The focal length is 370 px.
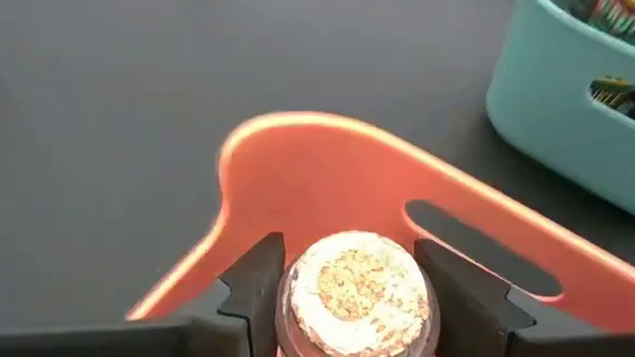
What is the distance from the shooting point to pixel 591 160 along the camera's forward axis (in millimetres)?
160

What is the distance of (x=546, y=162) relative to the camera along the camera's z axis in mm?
182

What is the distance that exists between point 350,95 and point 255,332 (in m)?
0.18

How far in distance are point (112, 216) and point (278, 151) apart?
11.9 cm

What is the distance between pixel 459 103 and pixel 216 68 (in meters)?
0.16

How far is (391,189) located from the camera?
0.326 ft

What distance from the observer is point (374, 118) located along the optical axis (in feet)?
0.71

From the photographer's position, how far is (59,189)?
185 mm

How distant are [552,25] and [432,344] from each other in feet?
0.46

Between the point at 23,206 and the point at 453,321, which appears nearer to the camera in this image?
the point at 453,321

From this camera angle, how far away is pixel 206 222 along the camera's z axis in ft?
0.58

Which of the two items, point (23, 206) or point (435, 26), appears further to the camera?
point (435, 26)

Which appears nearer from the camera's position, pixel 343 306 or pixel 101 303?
pixel 343 306

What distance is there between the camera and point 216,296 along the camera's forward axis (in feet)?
0.22

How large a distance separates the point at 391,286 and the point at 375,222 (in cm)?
3.6

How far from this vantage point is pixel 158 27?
0.859 feet

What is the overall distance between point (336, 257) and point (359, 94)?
0.553ft

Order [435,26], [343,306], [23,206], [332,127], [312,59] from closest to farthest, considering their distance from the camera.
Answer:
[343,306], [332,127], [23,206], [312,59], [435,26]

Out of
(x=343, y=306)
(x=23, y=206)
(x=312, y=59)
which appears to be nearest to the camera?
(x=343, y=306)

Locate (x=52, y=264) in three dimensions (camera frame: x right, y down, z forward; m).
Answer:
(-0.119, 0.038, 0.163)

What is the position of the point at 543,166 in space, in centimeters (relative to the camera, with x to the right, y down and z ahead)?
(12.6, -0.7, 20.0)

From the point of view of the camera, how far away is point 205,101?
0.22m

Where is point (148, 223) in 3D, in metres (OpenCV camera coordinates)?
(-0.081, 0.022, 0.176)
